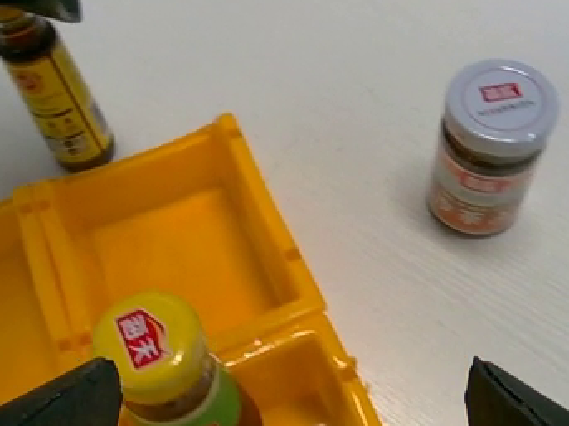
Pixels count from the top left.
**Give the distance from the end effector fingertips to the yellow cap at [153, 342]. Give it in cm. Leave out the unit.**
5.8

